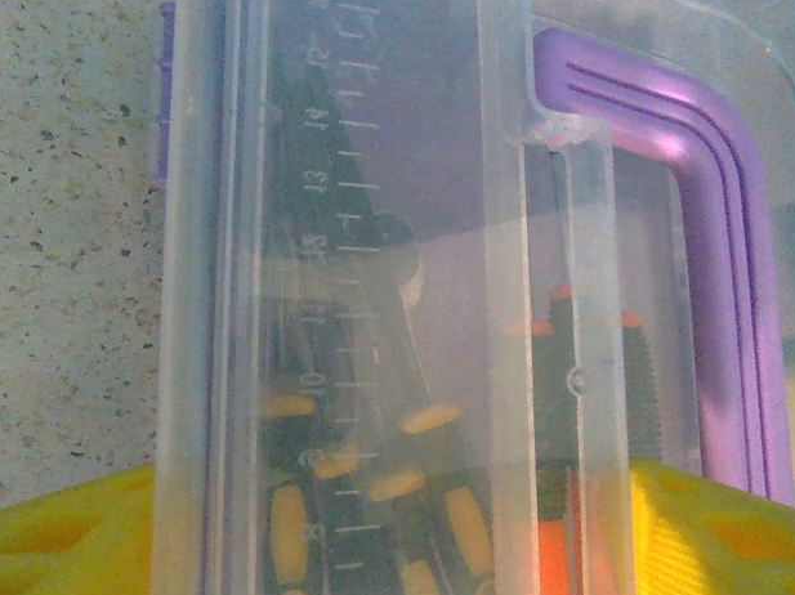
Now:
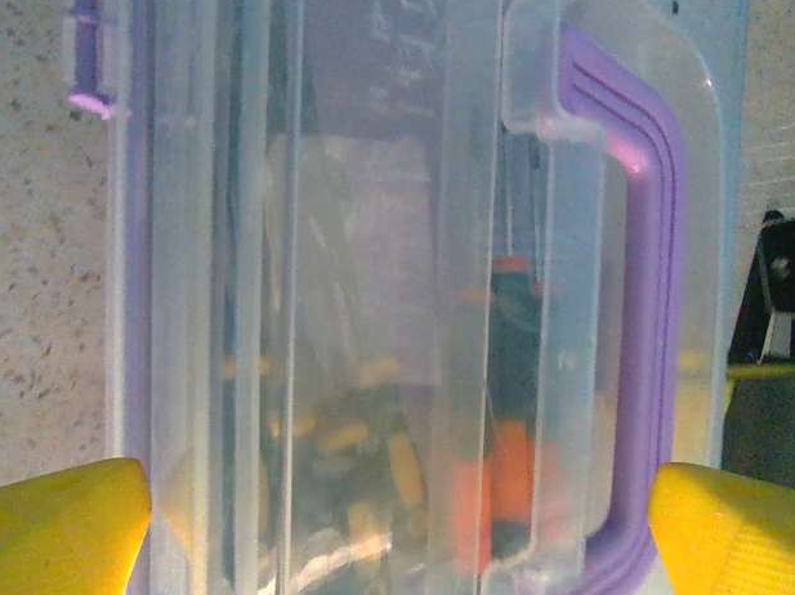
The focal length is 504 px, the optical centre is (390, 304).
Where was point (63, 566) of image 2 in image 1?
on the gripper
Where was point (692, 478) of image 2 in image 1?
on the gripper
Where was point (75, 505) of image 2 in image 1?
on the gripper
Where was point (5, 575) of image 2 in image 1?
on the gripper
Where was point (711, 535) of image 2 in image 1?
on the gripper
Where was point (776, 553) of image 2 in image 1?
on the gripper
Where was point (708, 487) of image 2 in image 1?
on the gripper
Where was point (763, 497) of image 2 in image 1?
on the gripper
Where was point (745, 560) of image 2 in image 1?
on the gripper
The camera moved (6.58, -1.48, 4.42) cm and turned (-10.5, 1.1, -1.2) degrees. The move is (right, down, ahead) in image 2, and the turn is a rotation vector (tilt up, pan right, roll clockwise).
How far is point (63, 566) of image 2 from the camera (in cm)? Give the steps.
In image 1: it moves with the camera, so can't triangulate
Depth ≈ 7.2 cm
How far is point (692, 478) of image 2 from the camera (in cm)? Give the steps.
In image 1: it moves with the camera, so can't triangulate
Depth ≈ 8.1 cm
